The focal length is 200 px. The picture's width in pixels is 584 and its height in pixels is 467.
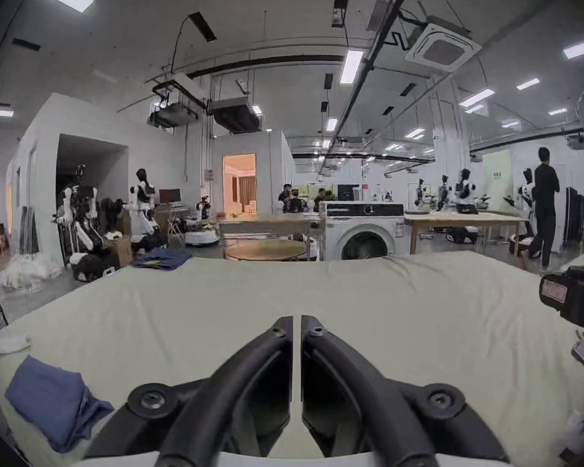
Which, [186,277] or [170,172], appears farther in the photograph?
[170,172]

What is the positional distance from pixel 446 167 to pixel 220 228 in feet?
22.228

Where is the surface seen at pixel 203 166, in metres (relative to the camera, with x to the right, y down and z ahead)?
(-2.725, -2.061, 5.613)

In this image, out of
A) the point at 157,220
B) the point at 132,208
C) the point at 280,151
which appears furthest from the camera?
the point at 280,151

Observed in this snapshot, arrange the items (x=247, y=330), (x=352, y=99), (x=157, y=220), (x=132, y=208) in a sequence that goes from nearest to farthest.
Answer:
(x=247, y=330) < (x=132, y=208) < (x=157, y=220) < (x=352, y=99)

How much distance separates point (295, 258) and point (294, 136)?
7.847 meters

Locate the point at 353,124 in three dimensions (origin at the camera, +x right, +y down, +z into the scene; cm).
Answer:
(273.3, -485.6, 791.6)

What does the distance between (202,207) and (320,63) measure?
5.633 m

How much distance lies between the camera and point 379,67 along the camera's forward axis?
459.3 centimetres

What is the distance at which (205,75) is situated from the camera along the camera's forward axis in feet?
15.231

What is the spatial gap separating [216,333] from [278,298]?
233 mm

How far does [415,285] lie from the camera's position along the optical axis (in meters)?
0.615

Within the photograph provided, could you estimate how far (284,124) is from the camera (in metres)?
8.030

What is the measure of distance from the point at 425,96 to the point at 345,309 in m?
7.363

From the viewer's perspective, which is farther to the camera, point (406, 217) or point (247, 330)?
point (406, 217)

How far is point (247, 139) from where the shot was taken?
19.649 ft

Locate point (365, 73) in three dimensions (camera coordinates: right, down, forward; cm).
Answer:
(159.4, -343.3, 326.6)

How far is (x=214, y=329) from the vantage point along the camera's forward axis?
1.386 ft

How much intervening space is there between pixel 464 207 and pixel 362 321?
7.200ft

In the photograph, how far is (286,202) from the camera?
2799 mm

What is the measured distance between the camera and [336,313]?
50.3 cm

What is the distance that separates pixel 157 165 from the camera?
450.8 cm

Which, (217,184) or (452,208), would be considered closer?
(452,208)
